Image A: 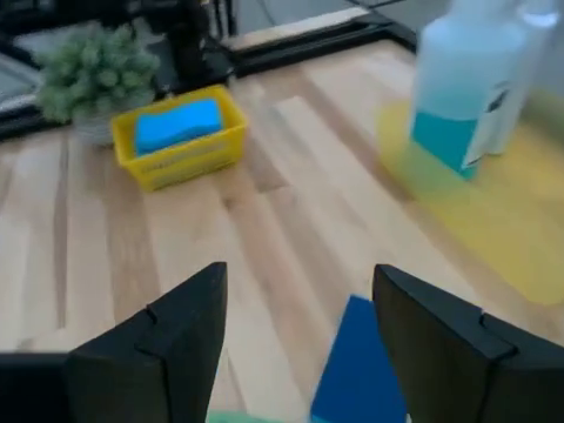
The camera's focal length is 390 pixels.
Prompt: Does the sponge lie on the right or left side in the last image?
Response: Left

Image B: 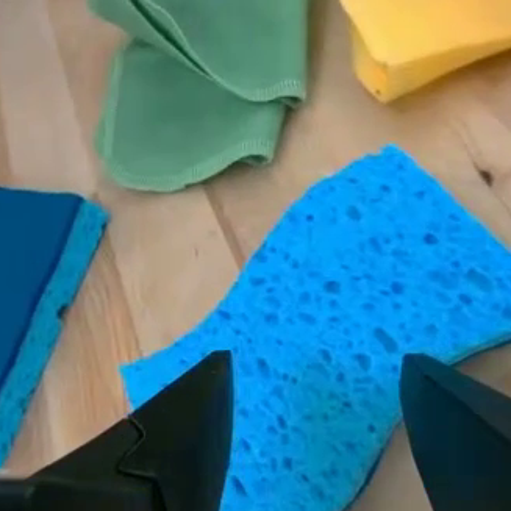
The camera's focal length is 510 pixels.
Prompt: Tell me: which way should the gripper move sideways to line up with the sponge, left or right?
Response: Right

